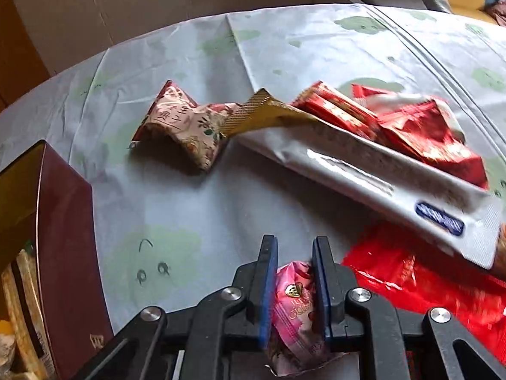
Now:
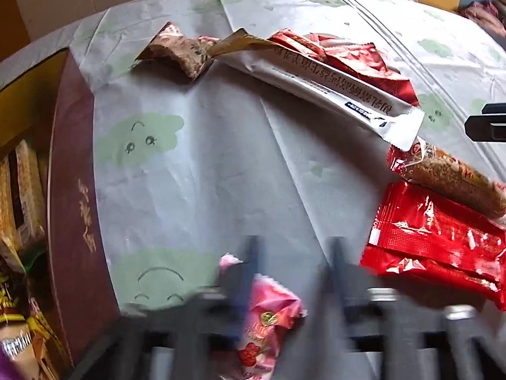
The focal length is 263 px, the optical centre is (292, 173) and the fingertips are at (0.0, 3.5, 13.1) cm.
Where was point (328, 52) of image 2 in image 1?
[382, 122]
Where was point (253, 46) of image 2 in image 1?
[282, 121]
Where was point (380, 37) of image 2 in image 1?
[431, 75]
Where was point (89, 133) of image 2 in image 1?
[92, 246]
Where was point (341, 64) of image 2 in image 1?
[399, 140]
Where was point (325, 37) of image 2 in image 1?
[370, 89]
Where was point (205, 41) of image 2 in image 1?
[217, 112]
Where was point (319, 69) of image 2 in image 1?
[377, 156]
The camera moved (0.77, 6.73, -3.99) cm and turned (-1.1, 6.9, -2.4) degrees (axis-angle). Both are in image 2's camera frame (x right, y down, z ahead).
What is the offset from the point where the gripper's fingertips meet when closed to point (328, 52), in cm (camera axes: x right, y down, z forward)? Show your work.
In image 1: (382, 122)
Lens distortion: too large to triangulate
Depth ~ 20.0 cm
Right of the camera ~ 3.0 cm
Down from the camera ~ -10.1 cm
From the fingertips = (right, down, depth) - fingertips = (3.0, -10.1, 20.0) - (0.0, 3.5, 13.1) = (3.0, -13.6, 6.9) cm
Between the fingers? no
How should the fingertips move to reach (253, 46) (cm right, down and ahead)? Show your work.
In image 1: (282, 121)
Lens distortion: too large to triangulate
Depth ~ 19.0 cm
Right of the camera ~ -3.1 cm
Down from the camera ~ -10.1 cm
From the fingertips = (right, down, depth) - fingertips = (-3.1, -10.1, 19.0) - (0.0, 3.5, 13.1) = (-3.1, -13.6, 5.9) cm
Between the fingers? no
